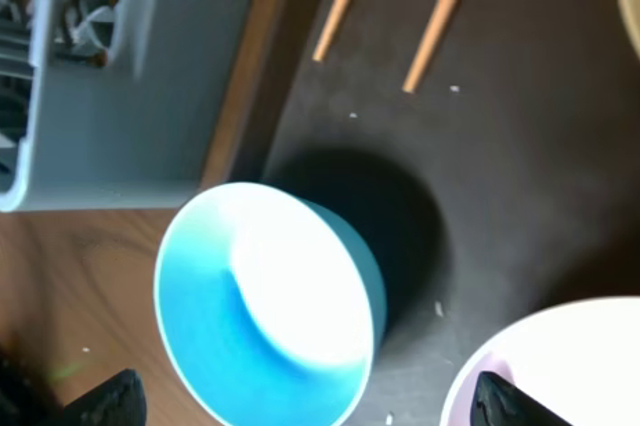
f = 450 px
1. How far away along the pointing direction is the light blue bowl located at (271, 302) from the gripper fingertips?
~14.3 cm
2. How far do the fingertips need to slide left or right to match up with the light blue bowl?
1.8 cm left
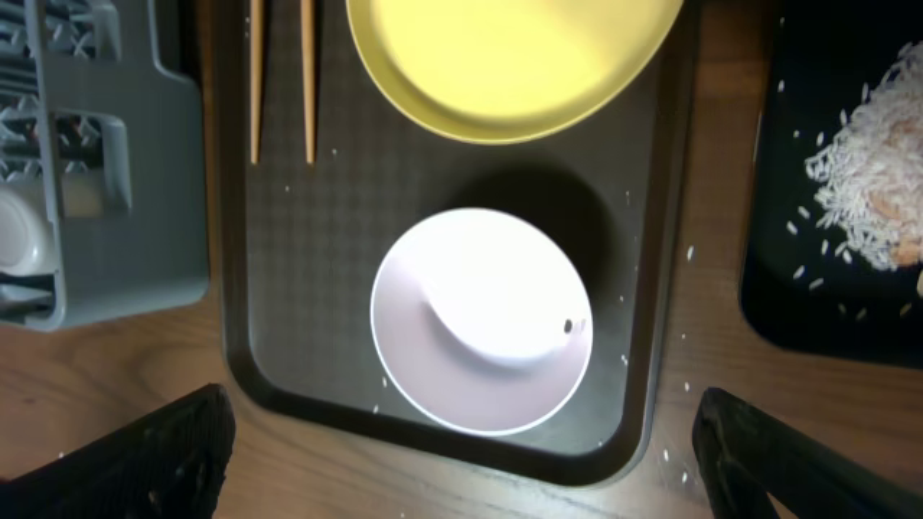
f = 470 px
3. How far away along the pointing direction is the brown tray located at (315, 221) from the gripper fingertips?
~23.1 cm
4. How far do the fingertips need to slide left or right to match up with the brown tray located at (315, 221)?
10.0 cm left
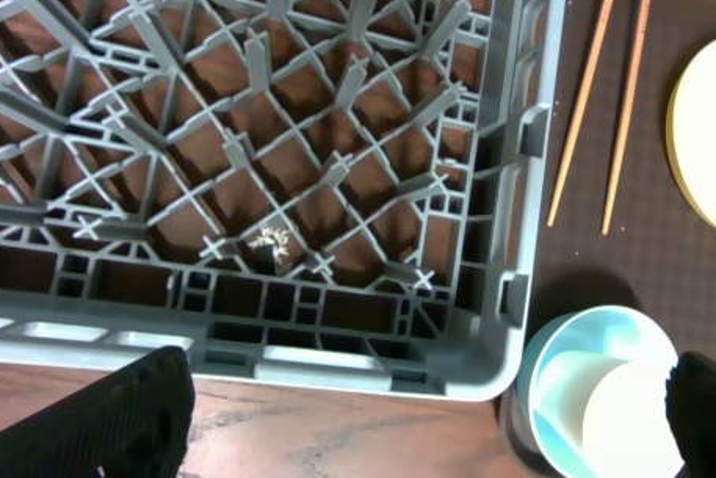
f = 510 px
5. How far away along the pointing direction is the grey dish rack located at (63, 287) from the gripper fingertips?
~16.5 cm
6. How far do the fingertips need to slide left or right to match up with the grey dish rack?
21.0 cm left
